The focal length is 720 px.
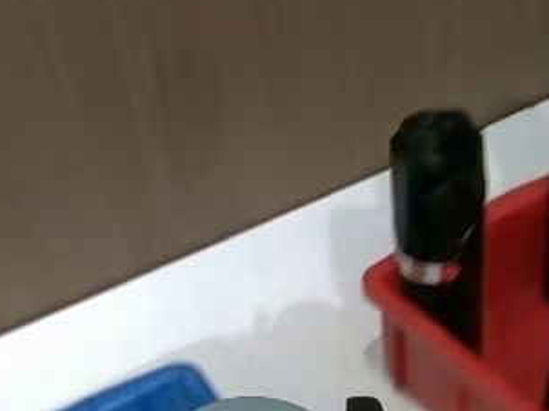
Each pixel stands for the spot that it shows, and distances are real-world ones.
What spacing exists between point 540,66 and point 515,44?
0.04 metres

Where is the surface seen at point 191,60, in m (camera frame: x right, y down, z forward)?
(-0.055, -0.096, 0.471)

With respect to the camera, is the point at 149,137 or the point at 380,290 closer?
the point at 380,290

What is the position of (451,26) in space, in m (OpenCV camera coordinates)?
(0.138, -0.141, 0.572)

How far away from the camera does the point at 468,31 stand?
0.58 m

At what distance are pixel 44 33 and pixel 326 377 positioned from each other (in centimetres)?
26.5

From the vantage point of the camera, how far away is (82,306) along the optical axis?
507 mm

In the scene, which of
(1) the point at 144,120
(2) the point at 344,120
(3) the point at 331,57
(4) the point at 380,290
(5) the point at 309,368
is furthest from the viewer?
(2) the point at 344,120

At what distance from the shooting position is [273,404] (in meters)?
0.17

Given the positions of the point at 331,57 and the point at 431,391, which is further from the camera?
the point at 331,57

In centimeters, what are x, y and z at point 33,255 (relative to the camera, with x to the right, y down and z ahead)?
(-16.5, 3.4, 47.8)

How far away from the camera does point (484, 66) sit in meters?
0.61

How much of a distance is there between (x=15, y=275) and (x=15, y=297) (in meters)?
0.02

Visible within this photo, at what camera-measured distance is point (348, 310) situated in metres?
0.48

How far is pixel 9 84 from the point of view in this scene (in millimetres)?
417

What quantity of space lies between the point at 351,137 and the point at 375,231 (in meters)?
0.08

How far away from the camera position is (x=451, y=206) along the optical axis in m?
0.32

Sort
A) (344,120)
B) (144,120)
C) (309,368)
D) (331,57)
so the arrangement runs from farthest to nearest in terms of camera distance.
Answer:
(344,120), (331,57), (144,120), (309,368)

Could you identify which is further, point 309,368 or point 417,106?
point 417,106

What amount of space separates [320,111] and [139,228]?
0.16 metres

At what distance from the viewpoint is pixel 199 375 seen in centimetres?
34.5

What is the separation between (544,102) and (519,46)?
0.07 metres

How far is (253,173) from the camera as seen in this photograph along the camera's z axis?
54.0 centimetres
